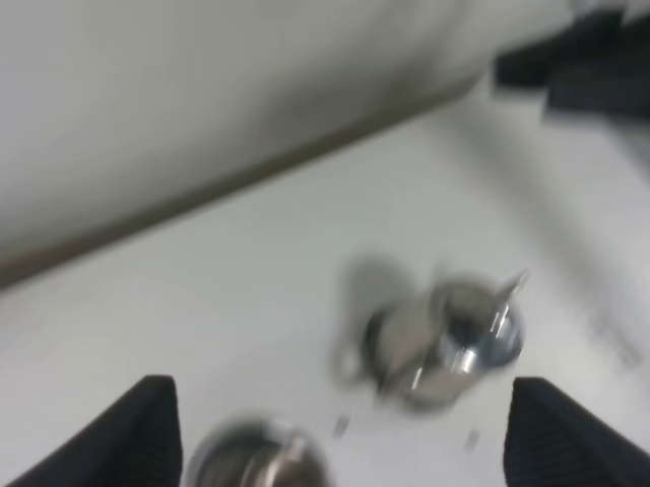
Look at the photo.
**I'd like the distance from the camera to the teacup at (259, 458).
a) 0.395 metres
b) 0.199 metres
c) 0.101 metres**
a

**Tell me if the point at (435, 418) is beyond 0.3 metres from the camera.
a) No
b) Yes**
b

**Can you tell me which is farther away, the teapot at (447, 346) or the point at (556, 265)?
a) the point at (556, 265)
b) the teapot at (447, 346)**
a

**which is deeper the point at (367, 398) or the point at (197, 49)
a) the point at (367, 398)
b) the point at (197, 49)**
a

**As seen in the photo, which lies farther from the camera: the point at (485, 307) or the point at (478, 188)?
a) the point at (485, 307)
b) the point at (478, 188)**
b

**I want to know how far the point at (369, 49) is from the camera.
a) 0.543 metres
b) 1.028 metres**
a

